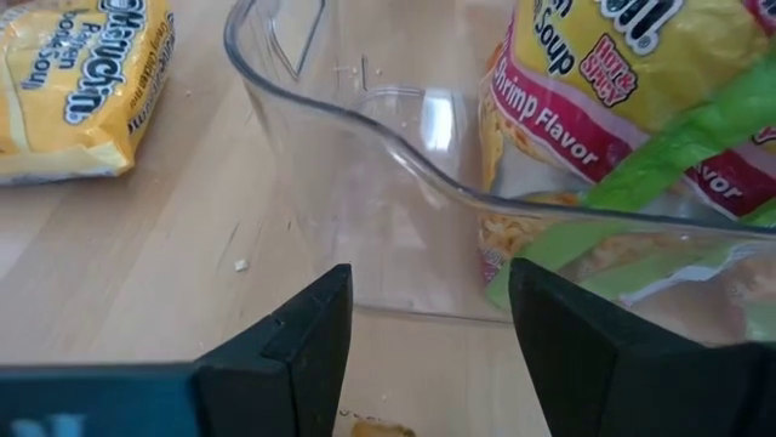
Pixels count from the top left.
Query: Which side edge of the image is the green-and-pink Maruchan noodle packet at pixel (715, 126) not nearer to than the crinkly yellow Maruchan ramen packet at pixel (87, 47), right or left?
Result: left
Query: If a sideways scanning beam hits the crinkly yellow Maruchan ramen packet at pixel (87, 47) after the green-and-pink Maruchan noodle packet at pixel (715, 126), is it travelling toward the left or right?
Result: left
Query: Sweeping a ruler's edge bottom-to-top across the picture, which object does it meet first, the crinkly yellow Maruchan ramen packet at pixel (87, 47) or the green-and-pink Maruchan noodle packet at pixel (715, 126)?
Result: the green-and-pink Maruchan noodle packet
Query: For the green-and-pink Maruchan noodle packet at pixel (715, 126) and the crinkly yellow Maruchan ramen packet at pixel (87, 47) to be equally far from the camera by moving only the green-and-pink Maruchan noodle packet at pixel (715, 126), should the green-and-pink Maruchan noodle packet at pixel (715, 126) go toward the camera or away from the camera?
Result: away from the camera
